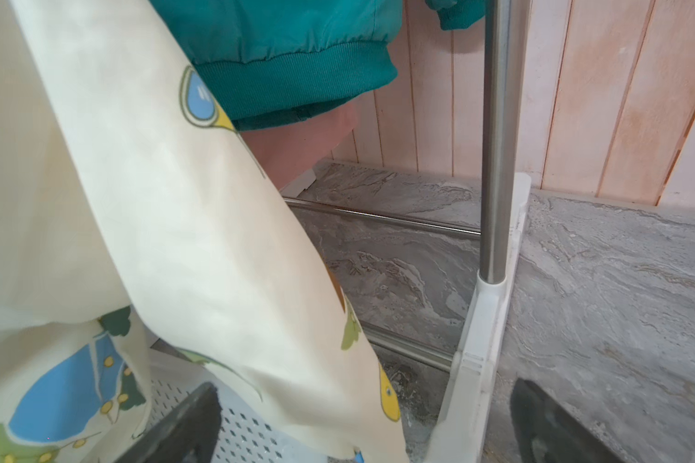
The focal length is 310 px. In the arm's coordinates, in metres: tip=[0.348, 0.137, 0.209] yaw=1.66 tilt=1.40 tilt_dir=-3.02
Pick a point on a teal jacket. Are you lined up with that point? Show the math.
Teal jacket: pixel (284, 22)
Where the gripper would land if lowered straight down: below the picture
Gap right in the picture ≈ -0.055 m
Gap up in the picture ≈ 0.248 m
Picture right, in the arm's axes = (cos(yaw), sin(yaw)) = (cos(1.66), sin(1.66)) = (-0.089, 0.996)
Picture up, in the arm's axes = (-sin(yaw), cos(yaw)) = (-0.996, -0.089)
Move = gap right * picture right + gap up * picture up = -0.055 * (-0.089, 0.996) + 0.248 * (-0.996, -0.089) = (-0.242, -0.077) m
New position = tip + move = (0.348, 0.137) + (-0.242, -0.077) = (0.106, 0.060) m
Distance to move = sqrt((-0.242)^2 + (-0.077)^2) = 0.254 m
Lined up (within 0.02 m)? 0.254 >= 0.02, so no
